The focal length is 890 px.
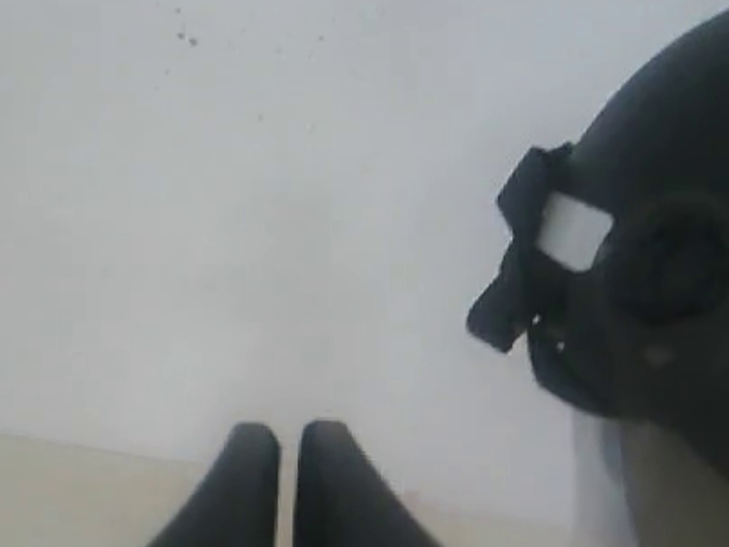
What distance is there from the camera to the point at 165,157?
2.074 feet

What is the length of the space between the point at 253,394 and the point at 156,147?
21.5 cm

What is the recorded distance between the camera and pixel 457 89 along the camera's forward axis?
671 mm

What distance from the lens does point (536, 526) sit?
2.690ft

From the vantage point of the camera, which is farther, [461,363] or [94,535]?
[461,363]

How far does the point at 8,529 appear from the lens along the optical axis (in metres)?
0.554

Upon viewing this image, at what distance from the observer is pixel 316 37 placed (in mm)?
632

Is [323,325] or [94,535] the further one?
[323,325]

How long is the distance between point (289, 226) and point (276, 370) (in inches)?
4.78

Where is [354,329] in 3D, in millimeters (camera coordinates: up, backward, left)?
(-45, -718, 8)

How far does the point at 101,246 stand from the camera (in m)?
0.640

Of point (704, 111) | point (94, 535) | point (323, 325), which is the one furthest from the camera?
point (323, 325)

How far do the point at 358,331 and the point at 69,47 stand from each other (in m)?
0.306

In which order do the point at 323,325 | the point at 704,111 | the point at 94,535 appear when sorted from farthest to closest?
the point at 323,325
the point at 94,535
the point at 704,111

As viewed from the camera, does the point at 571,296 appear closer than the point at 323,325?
Yes

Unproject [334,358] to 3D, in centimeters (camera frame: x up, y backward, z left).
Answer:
(-6.9, -72.2, 2.4)

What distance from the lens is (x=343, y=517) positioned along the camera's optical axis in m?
0.088

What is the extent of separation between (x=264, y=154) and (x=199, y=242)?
0.270ft

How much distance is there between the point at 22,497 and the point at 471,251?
384 millimetres

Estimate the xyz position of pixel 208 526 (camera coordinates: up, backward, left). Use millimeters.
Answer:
(-24, -85, 15)

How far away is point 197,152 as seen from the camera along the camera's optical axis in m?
0.637

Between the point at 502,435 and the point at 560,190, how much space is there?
0.503 metres

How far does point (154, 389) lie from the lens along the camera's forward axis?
68.9 cm
